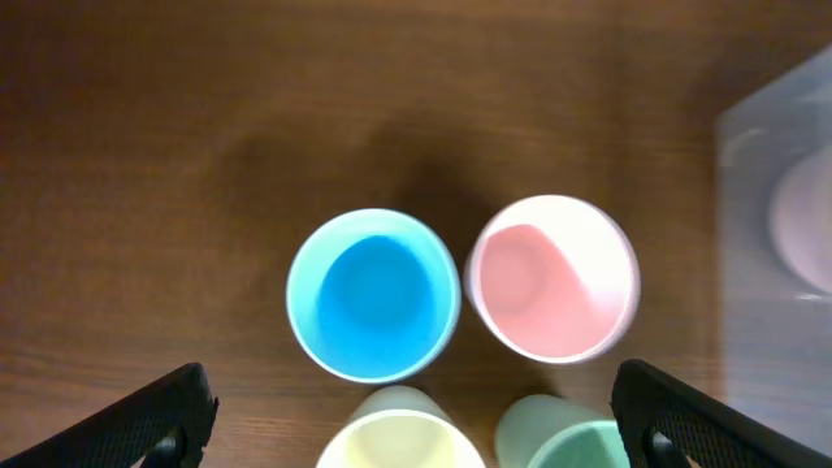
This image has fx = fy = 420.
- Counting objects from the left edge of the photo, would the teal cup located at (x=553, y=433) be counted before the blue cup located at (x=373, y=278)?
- no
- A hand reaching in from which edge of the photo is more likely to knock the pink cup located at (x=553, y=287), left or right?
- right
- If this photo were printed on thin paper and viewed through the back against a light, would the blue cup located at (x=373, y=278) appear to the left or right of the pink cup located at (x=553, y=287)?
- right
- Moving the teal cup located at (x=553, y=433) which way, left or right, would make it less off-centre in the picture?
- left
